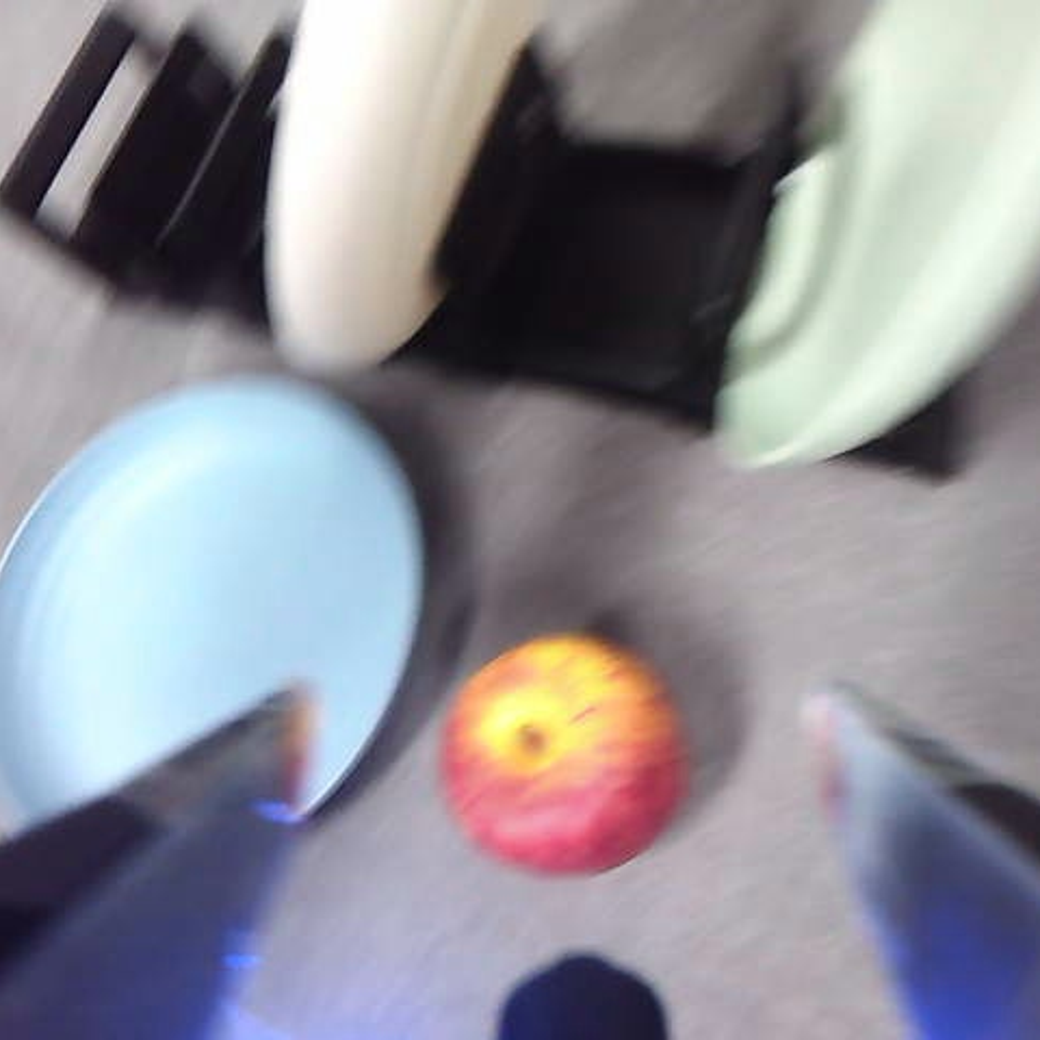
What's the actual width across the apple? It's about 2.8 in across.
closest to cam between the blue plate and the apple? The apple is closer to the camera.
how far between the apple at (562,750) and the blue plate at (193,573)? It's about 8.2 in.
